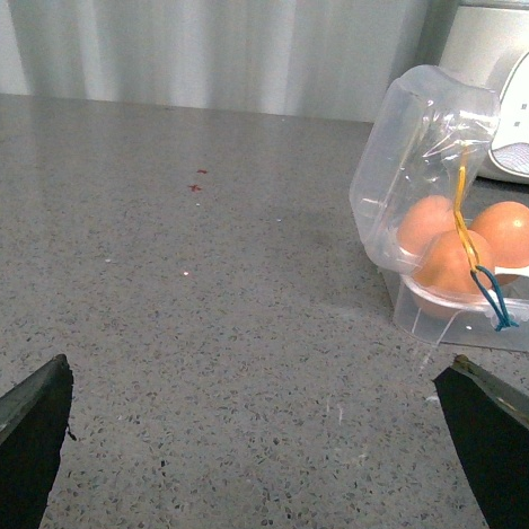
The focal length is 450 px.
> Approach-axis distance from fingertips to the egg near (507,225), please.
7.1 inches
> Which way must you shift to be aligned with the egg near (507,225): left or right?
Right
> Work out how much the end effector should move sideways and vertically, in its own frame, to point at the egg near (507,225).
Right: 6.9 inches; down: 1.7 inches
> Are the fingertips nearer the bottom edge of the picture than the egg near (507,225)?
Yes
